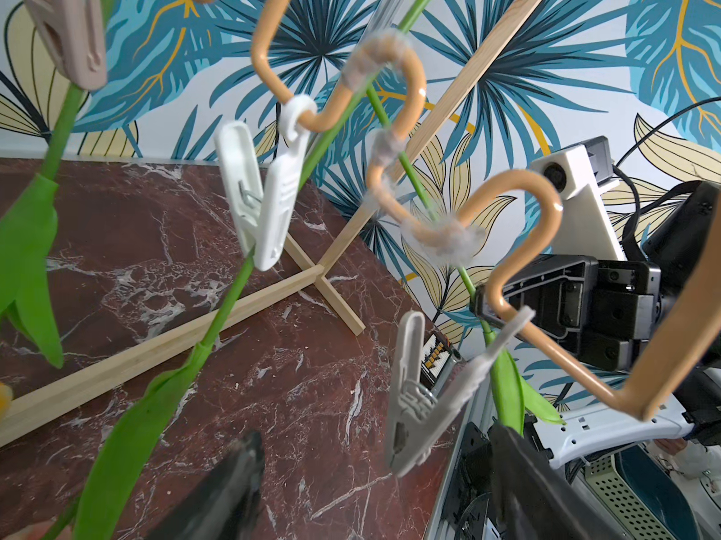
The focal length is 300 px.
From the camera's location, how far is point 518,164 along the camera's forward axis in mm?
642

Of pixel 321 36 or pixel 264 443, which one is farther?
pixel 321 36

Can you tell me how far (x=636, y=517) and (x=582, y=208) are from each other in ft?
2.959

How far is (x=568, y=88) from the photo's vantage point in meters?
0.567

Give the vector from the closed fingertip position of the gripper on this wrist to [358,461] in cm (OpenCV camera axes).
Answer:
(-0.8, 20.3, 33.4)

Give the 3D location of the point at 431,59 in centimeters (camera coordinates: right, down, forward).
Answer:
(16.7, -45.7, 68.8)

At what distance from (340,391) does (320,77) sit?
2.209ft

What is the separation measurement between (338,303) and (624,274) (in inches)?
18.01

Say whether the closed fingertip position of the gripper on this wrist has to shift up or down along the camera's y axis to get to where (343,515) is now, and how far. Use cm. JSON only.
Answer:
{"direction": "down", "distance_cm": 23.4}

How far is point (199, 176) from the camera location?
610mm

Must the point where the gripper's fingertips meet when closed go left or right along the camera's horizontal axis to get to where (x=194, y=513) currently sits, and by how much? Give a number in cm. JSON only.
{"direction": "left", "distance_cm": 4.0}

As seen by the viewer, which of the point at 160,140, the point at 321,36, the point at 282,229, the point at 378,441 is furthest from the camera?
the point at 321,36

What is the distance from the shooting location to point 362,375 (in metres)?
0.535

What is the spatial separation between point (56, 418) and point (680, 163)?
0.929 m

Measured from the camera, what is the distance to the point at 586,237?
21.6 centimetres

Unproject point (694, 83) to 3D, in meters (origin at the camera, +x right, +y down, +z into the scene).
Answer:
(0.569, -0.298, 0.476)

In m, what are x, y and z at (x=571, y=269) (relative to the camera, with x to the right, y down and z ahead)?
(0.147, 0.000, 0.201)

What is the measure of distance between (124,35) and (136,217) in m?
0.233

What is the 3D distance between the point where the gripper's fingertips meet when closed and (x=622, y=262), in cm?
20.9

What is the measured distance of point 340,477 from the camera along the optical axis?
40.3 cm

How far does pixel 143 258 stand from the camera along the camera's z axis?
0.437 meters

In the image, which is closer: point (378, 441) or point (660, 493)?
point (378, 441)

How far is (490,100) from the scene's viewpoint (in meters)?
0.643

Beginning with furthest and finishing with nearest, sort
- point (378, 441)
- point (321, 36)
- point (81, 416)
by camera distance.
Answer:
point (321, 36) → point (378, 441) → point (81, 416)

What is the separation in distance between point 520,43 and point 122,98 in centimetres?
72.3

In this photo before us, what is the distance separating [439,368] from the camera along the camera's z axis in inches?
25.45

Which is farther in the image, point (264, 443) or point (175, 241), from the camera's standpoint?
point (175, 241)
